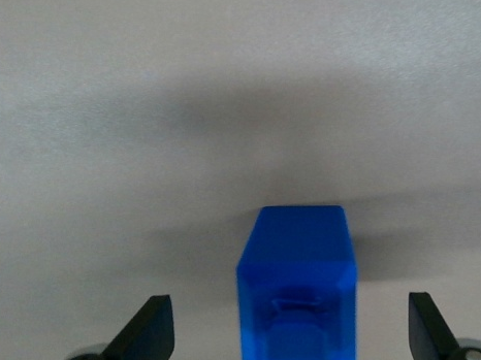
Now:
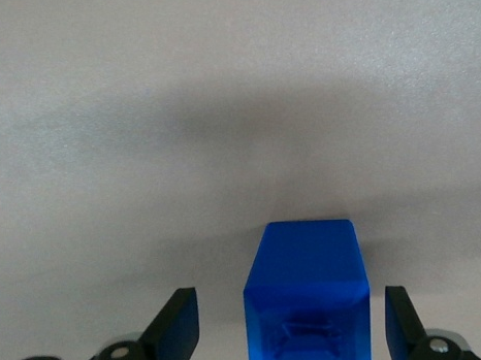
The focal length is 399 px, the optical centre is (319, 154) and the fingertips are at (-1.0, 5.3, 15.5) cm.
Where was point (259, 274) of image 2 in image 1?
[252, 253]
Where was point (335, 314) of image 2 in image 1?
[323, 291]
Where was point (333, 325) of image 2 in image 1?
[321, 301]
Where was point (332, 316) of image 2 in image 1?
[320, 293]
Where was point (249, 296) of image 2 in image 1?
[242, 273]
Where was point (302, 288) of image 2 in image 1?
[293, 266]
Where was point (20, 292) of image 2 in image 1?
[20, 268]
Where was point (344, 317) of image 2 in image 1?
[331, 294]
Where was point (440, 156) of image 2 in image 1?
[430, 147]
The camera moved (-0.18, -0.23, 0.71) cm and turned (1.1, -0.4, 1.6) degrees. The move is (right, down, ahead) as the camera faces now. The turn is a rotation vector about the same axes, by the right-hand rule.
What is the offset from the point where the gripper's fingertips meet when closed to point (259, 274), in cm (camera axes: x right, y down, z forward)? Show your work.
Match in image 1: (252, 253)
Lens distortion: small, but the shift is too small to rely on once the turn is undone
Depth by eye ≈ 15.6 cm
Right of the camera = (x - centre x) * depth / focal length = (259 - 319) * 15.6 / 399 = -2.3 cm
Down from the camera = (y - centre y) * depth / focal length = (274 - 154) * 15.6 / 399 = 4.7 cm
Offset = (right, down, depth) - fingertips = (-2.3, 4.7, 15.6) - (-1.0, 5.3, 15.5) = (-1.3, -0.6, 0.1) cm
Between the fingers? yes
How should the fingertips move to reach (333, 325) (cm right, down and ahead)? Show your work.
Match in image 1: (321, 301)
Lens distortion: small
Corrected for the turn = (321, 301) rotated by (-1.1, 0.4, -1.6) degrees = (328, 310)
Parallax in y = 310 - 325 = -15 px
Pixels from centre = 310 - 154 = 156 px
Depth = (focal length * move down - pixels from centre * move ahead) / parallax = (399 * (-0.23) - 156 * 0.71) / (-15) = (-91.77 - 110.76) / (-15) = -202.53 / (-15) = 13.5 cm
Right of the camera = (x - centre x) * depth / focal length = (333 - 319) * 13.5 / 399 = 0.5 cm
Down from the camera = (y - centre y) * depth / focal length = (325 - 154) * 13.5 / 399 = 5.8 cm
Offset = (right, down, depth) - fingertips = (0.5, 5.8, 13.5) - (-1.0, 5.3, 15.5) = (1.5, 0.5, -2.0) cm
Between the fingers? yes
